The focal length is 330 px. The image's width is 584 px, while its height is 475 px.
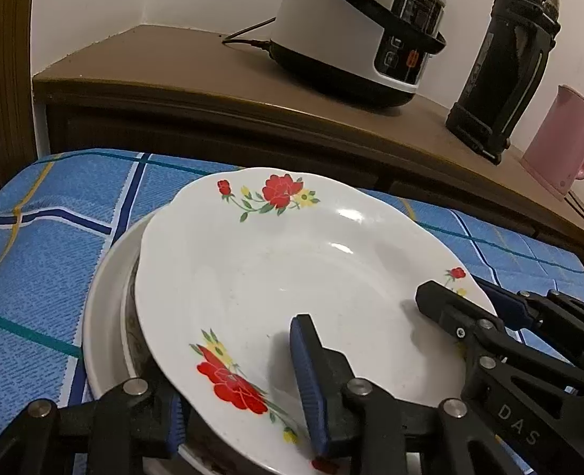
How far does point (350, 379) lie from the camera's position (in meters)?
0.084

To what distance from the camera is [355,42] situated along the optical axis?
302 millimetres

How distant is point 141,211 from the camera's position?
0.184 meters

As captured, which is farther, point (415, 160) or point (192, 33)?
point (192, 33)

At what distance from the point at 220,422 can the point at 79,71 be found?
0.317 meters

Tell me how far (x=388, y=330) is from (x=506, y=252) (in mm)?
270

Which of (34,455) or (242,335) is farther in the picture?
(242,335)

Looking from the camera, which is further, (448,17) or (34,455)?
(448,17)

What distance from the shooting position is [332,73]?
1.088ft

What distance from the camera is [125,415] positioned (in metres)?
0.060

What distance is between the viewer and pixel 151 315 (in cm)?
8.4

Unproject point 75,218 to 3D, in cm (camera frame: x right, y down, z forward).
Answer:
(-12.7, -1.1, 16.1)

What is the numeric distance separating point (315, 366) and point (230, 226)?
0.278ft

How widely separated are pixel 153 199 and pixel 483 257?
0.306 meters

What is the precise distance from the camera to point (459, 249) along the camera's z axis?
0.282 meters

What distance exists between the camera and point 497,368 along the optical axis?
93mm

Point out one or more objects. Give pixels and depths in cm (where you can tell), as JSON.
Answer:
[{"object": "pink kettle", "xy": [565, 139]}, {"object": "flowered plate", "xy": [294, 289], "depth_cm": 15.3}, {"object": "blue cloth", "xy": [28, 245], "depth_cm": 13.7}]

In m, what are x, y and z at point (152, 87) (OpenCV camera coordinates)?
(-0.117, -0.131, 0.242)
